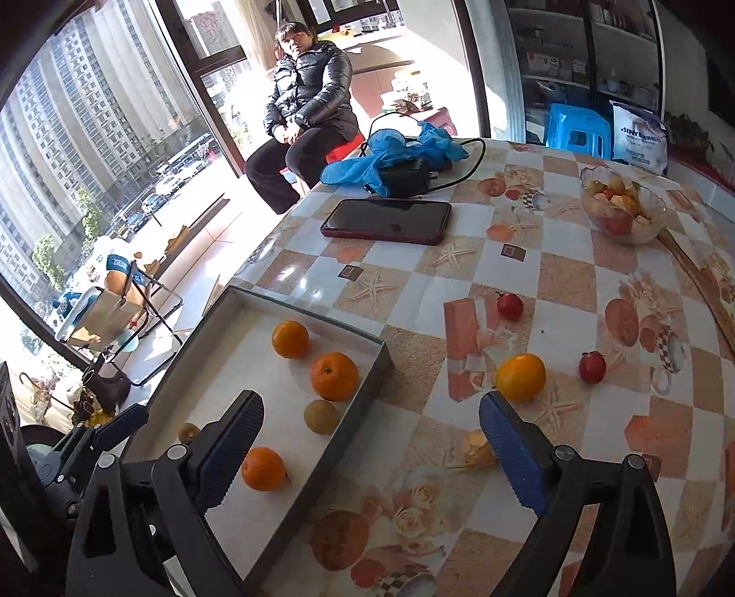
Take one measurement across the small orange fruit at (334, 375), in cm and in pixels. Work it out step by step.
Real size ~ 3.6 cm
Opposite edges: (334, 352), (334, 401)
Size in pixels = 401 - 352 = 49 px
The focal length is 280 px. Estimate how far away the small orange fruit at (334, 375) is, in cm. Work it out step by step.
Depth = focal length * real size / size in pixels = 280 * 3.6 / 49 = 20.6 cm
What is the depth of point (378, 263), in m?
0.301
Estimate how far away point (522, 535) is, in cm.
12.3
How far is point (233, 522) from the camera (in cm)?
16.8
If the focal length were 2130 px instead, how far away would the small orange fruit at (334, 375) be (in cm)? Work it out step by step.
Depth = focal length * real size / size in pixels = 2130 * 3.6 / 49 = 156.5 cm
